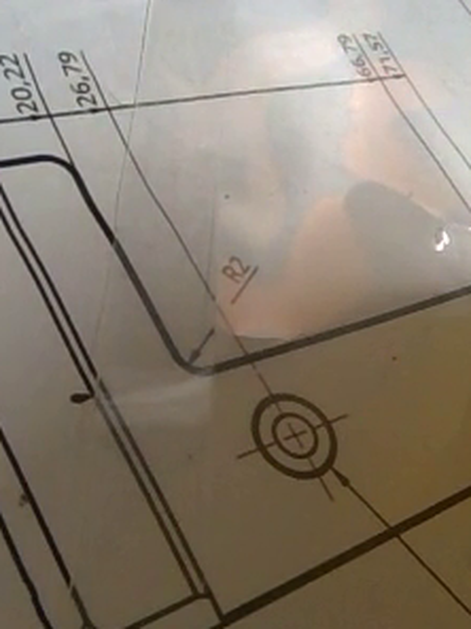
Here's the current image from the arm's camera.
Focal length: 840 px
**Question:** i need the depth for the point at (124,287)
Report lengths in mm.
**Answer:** Approx. 71 mm

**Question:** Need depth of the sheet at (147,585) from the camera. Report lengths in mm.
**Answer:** Approx. 58 mm

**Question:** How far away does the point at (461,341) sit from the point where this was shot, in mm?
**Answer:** Approx. 84 mm

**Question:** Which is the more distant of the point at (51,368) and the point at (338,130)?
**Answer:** The point at (338,130)

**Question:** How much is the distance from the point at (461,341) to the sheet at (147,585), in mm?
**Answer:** Approx. 42 mm

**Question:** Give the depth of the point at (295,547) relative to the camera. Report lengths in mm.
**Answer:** Approx. 64 mm

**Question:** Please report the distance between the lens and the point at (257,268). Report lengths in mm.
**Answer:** Approx. 78 mm

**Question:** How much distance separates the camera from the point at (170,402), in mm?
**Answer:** Approx. 66 mm

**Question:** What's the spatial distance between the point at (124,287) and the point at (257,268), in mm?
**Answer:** Approx. 14 mm

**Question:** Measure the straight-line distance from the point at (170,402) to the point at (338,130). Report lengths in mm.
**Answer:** Approx. 43 mm

